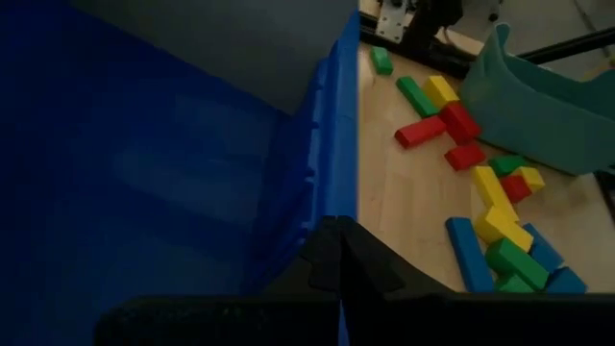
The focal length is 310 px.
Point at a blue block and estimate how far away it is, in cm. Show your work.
Pixel: (471, 259)
Endpoints: (457, 259), (480, 251)
Apparent span = sqrt((480 - 457)^2 + (259 - 251)^2) = 24 px
True span: about 2.8 cm
Depth = focal length * true span / apparent span = 310 * 2.8 / 24 = 36.2 cm
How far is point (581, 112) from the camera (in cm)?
40.7
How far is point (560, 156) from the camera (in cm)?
46.9
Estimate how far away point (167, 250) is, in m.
0.214
